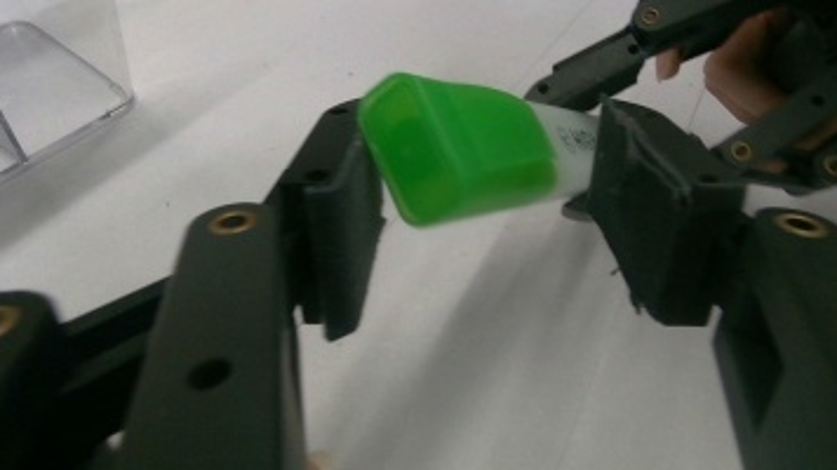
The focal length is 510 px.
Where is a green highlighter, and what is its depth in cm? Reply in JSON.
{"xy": [527, 165], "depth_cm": 10.4}
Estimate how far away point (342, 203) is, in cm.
8.2
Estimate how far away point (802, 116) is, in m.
0.13
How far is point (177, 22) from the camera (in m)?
0.22
